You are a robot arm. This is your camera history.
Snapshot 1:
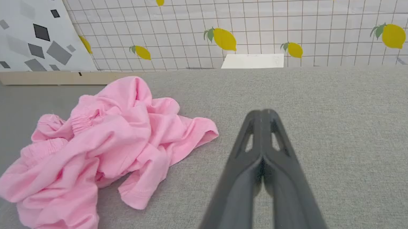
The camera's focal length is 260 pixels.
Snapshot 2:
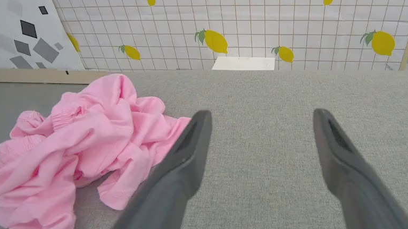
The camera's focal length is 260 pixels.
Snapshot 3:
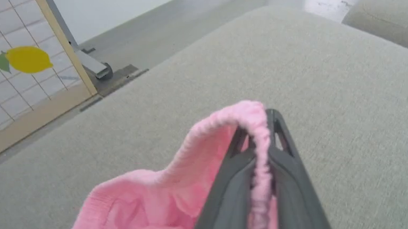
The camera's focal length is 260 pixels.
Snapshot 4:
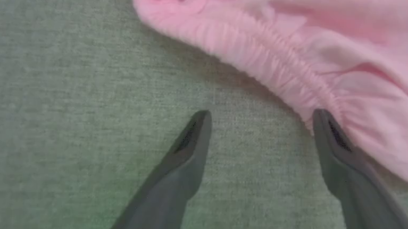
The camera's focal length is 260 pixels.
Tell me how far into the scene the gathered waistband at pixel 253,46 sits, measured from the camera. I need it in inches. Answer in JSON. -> {"result_in": 3.9}
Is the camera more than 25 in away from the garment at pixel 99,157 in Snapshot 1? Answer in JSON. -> {"result": false}
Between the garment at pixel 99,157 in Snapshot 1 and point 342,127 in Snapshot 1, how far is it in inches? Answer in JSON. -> {"result_in": 10.2}
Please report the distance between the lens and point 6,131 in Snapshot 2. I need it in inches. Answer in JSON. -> {"result_in": 40.6}
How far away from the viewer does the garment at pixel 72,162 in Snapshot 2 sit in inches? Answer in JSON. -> {"result_in": 10.0}
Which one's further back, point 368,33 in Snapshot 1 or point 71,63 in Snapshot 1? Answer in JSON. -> {"result": "point 71,63 in Snapshot 1"}
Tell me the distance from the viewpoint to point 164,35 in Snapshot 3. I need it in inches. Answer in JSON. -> {"result_in": 42.2}
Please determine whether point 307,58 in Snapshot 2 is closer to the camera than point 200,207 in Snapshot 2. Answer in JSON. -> {"result": false}
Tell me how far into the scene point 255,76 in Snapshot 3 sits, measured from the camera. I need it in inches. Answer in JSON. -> {"result_in": 13.8}
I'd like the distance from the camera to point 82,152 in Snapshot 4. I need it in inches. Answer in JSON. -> {"result_in": 4.0}
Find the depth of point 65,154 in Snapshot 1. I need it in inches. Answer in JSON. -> {"result_in": 9.2}
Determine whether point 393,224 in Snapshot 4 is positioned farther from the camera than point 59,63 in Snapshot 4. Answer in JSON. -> {"result": false}
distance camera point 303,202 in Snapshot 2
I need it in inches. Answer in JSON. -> {"result_in": 8.9}
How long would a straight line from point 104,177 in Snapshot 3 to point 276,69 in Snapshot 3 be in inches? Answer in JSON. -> {"result_in": 9.8}
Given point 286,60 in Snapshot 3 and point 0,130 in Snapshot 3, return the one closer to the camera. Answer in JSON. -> {"result": "point 286,60 in Snapshot 3"}
